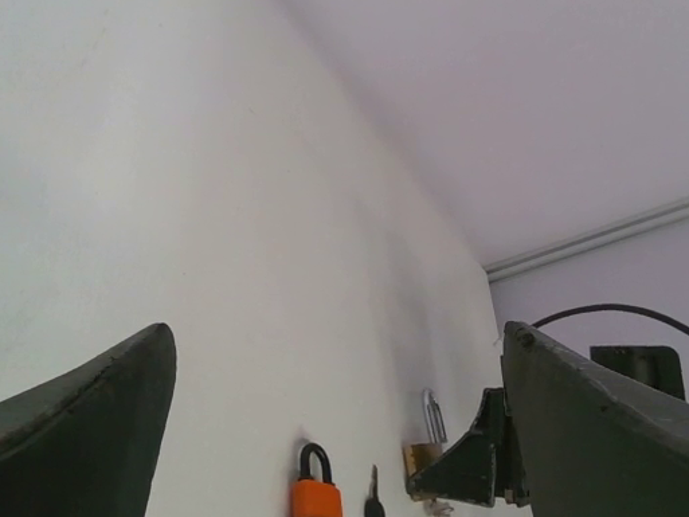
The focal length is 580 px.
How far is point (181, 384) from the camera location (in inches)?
13.23

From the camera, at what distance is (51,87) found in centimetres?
32.7

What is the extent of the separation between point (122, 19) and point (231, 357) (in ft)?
0.81

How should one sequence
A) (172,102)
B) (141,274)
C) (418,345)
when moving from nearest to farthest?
(141,274) < (172,102) < (418,345)

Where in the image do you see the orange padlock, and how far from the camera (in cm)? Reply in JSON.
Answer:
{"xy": [316, 516], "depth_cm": 36.9}

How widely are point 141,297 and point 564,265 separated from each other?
2.928 ft

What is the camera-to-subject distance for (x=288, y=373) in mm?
429

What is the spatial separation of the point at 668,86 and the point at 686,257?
1.044ft

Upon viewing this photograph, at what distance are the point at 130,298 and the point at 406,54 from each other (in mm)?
515

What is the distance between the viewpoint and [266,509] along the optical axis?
1.186 feet

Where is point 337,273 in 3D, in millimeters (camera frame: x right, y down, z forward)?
(-6, 14, 553)

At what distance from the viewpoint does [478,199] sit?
0.95m

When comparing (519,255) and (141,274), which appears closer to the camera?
(141,274)

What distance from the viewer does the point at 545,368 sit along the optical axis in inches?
4.56

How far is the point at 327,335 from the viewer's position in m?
0.50

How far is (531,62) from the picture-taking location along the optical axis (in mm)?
732

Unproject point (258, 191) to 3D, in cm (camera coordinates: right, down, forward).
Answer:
(-7.1, -5.6, 48.0)

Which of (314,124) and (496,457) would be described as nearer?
(496,457)
